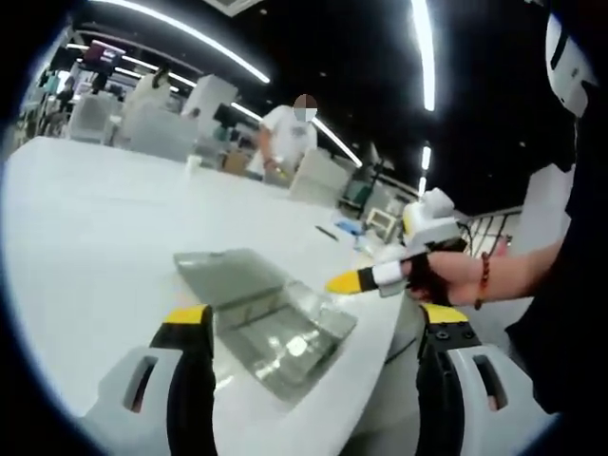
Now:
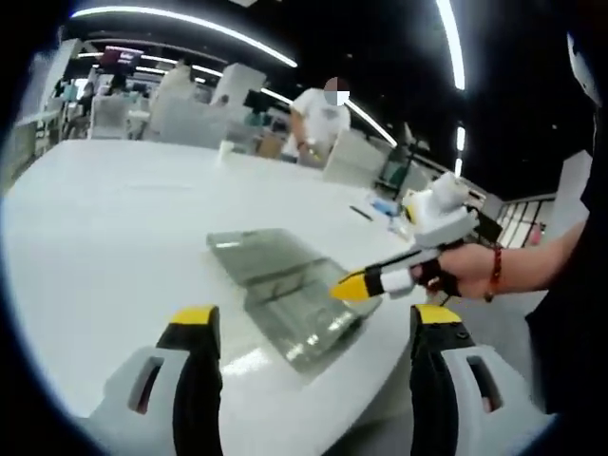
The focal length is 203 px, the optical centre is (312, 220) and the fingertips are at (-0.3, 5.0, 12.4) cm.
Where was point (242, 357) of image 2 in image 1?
[219, 385]
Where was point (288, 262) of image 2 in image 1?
[258, 285]
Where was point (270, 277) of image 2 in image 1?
[240, 301]
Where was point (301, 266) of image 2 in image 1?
[272, 289]
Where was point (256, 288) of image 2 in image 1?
[226, 312]
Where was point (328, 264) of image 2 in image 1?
[298, 287]
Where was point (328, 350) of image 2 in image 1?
[306, 376]
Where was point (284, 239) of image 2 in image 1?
[253, 261]
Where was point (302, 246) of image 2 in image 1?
[271, 268]
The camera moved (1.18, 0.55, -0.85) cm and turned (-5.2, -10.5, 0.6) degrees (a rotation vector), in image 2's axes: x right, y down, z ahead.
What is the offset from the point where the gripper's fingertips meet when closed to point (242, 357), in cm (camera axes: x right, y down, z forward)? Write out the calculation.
Same point in image 1: (219, 385)
Lens distortion: too large to triangulate
Estimated depth ≈ 16.6 cm
Right of the camera ≈ -7.3 cm
Down from the camera ≈ 14.2 cm
From the fingertips = (right, down, depth) − fingertips = (-7.3, 14.2, 16.6) − (-0.3, 5.0, 12.4) = (-7.0, 9.2, 4.2) cm
Would the fingertips close on that exact spot? no
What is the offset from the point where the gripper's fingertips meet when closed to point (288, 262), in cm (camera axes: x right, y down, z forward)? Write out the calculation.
Same point in image 1: (258, 285)
Lens distortion: too large to triangulate
Estimated depth ≈ 31.5 cm
Right of the camera = (x − centre x) × depth ÷ focal length = (288 − 312) × 31.5 ÷ 203 = -3.7 cm
Down from the camera = (y − centre y) × depth ÷ focal length = (262 − 220) × 31.5 ÷ 203 = 6.5 cm
From the fingertips = (right, down, depth) − fingertips = (-3.7, 6.5, 31.5) − (-0.3, 5.0, 12.4) = (-3.4, 1.5, 19.1) cm
Would the fingertips close on that exact spot? no
